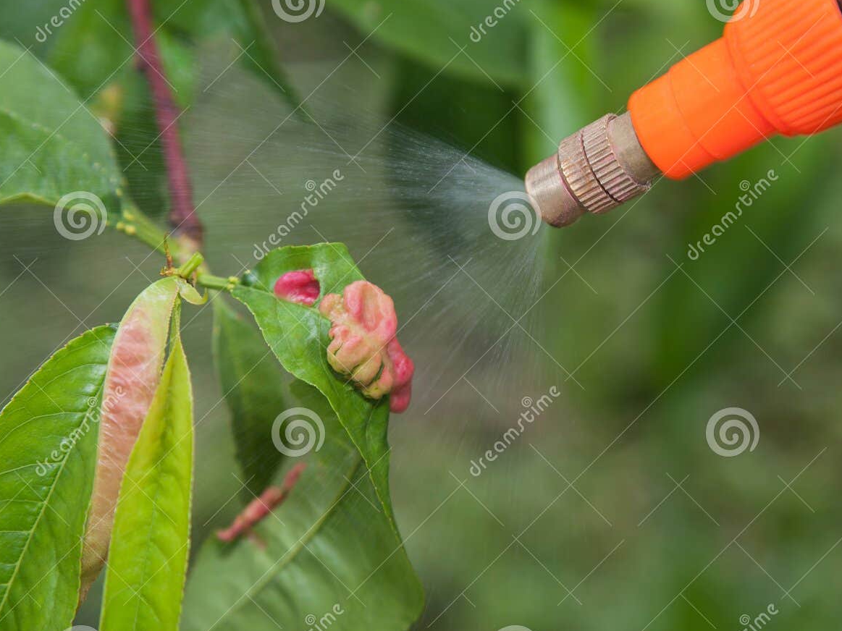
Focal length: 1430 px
real distance the pink curled leaf at (126, 410) to the ribbed orange grip at (763, 77)	129 mm
farthest of the ribbed orange grip and the surface at (339, 483)	the surface at (339, 483)
depth reading for the pink curled leaf at (126, 410)	253 mm
